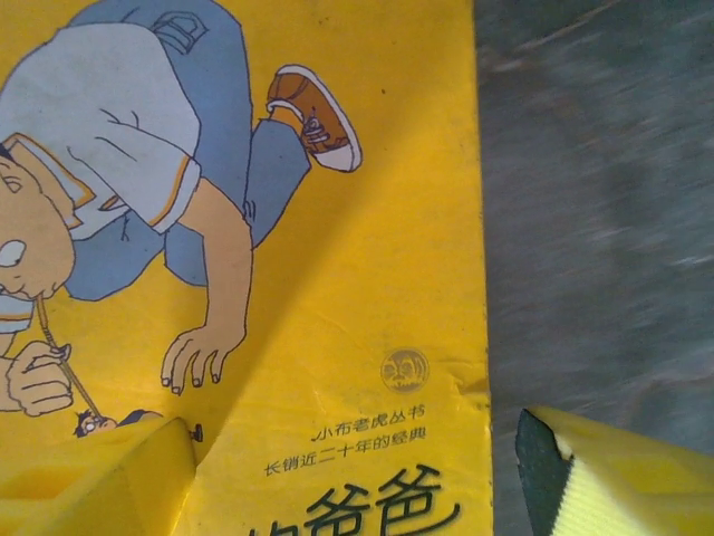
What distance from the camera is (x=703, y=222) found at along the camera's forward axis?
0.113m

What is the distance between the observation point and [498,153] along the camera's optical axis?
0.342ft

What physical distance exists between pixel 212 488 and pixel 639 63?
5.40 inches

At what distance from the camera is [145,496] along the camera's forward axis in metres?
0.075

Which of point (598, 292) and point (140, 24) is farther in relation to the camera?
point (598, 292)

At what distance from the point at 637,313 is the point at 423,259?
6.8cm

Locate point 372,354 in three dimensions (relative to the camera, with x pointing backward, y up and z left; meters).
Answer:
(-0.085, -0.016, -0.004)

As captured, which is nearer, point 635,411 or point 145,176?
point 145,176

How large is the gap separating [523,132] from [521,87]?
10mm

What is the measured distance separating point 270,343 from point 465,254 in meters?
0.041

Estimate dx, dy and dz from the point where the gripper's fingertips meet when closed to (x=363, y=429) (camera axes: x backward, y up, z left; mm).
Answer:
(8, 3, -1)

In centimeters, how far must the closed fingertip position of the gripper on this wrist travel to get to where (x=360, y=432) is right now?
0.8

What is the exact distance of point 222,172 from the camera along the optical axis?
7.8 centimetres

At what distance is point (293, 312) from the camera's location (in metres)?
0.082

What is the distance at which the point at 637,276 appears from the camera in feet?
0.368

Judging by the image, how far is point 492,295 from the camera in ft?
0.353

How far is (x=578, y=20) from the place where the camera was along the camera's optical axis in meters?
0.104

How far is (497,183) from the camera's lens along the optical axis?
0.105 metres

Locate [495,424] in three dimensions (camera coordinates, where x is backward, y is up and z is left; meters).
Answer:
(-0.111, -0.040, -0.037)

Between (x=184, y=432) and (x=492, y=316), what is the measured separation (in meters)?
0.075

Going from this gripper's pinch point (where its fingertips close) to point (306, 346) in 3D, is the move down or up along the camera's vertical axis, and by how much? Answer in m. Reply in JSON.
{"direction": "up", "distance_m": 0.020}

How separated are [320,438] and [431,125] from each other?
0.063 meters

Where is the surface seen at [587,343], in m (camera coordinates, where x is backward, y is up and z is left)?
(-0.112, -0.019, -0.061)

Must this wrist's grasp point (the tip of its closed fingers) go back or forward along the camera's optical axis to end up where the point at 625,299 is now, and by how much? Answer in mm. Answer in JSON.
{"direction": "forward", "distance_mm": 19}

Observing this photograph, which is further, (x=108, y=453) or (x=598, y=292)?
(x=598, y=292)
